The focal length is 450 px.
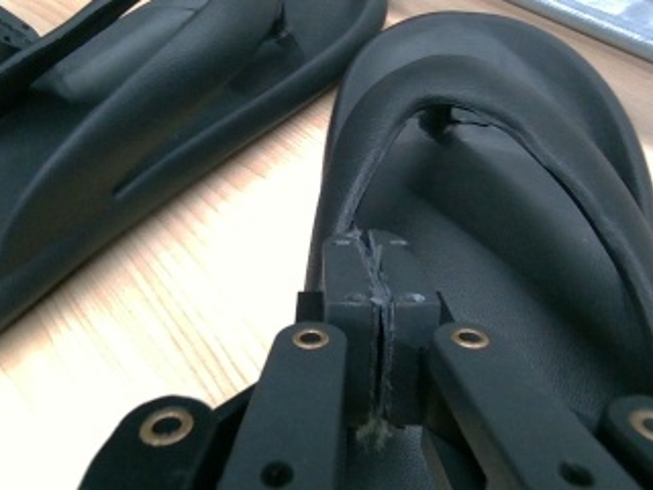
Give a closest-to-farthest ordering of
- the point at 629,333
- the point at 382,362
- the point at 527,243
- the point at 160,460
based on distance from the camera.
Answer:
the point at 160,460 < the point at 382,362 < the point at 629,333 < the point at 527,243

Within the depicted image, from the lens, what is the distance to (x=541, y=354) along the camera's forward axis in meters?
0.13

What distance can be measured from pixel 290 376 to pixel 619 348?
0.10m

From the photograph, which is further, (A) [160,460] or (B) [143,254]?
(B) [143,254]

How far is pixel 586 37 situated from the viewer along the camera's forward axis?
0.20 m

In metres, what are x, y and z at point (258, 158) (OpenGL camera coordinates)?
(-0.031, 0.040, -0.205)

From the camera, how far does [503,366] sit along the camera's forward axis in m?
0.07

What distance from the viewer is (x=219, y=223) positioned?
7.60 inches

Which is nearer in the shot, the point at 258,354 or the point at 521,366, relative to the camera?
the point at 521,366

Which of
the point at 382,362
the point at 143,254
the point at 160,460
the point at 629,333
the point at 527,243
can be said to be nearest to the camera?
the point at 160,460

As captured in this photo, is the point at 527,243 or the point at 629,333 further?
the point at 527,243

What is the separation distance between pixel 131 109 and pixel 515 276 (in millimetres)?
150

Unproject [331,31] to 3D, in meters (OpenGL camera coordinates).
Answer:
(0.002, 0.099, -0.204)

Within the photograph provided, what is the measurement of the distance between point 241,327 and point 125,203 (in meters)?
0.07

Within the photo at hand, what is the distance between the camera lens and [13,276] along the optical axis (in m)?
0.17

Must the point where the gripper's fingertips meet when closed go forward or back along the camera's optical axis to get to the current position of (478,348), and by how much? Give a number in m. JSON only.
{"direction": "back", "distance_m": 0.043}

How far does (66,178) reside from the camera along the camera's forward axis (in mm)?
164

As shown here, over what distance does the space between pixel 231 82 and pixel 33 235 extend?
100 millimetres

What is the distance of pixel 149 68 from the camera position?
16.1 cm

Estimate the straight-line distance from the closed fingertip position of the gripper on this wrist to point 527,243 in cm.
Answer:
7.2

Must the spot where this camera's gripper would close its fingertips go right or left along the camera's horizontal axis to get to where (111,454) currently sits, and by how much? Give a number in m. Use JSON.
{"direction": "left", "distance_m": 0.035}

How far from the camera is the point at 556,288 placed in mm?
141

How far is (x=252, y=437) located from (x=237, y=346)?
0.12 metres

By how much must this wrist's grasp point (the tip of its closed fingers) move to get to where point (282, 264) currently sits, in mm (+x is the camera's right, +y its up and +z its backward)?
(-27, -1, -66)

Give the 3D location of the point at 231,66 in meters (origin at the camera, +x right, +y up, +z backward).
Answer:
(-0.038, 0.072, -0.177)

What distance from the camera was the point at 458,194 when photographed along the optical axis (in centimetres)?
16.8

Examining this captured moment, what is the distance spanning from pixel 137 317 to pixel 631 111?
218 mm
